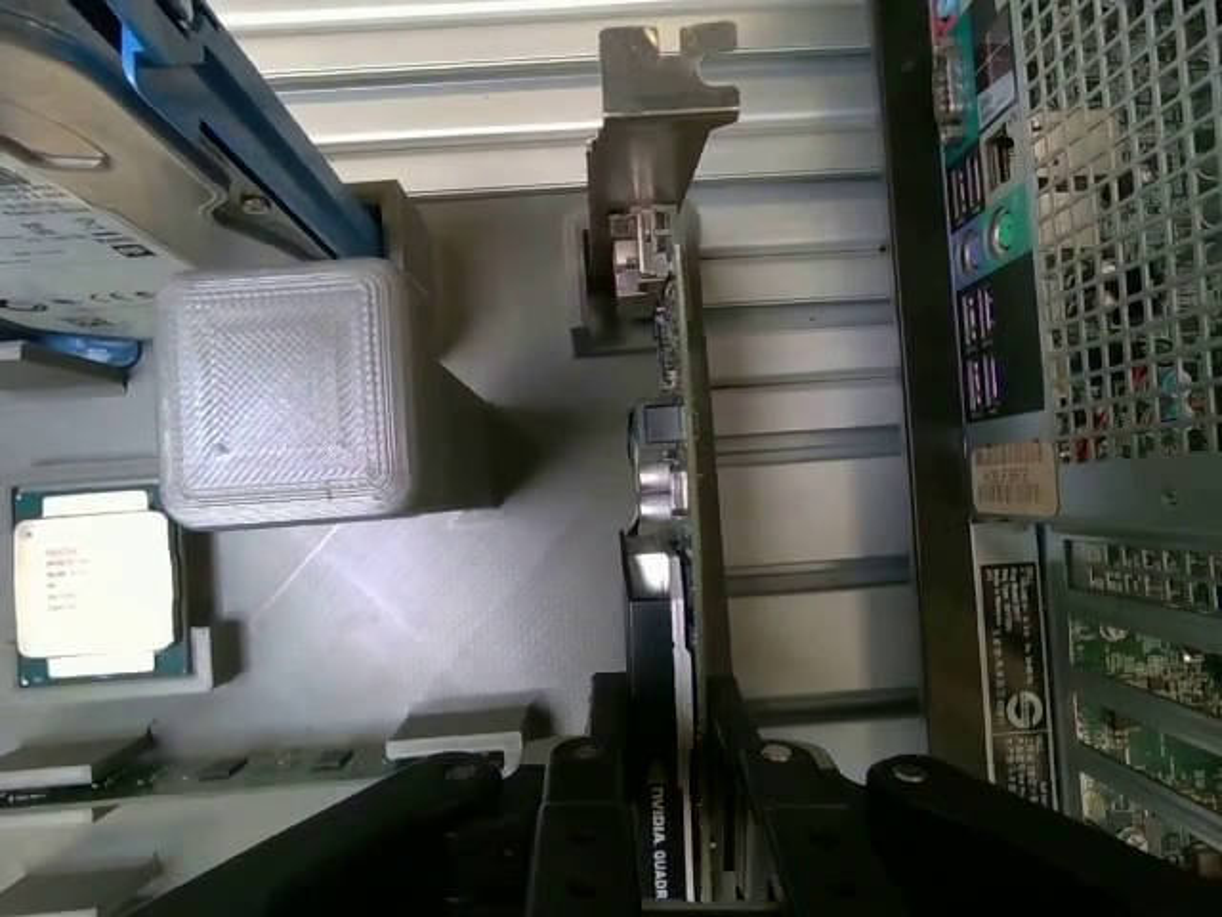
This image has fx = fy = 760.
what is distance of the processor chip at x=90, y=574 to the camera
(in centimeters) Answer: 20.0 cm
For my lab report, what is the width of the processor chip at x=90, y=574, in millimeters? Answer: 42 mm
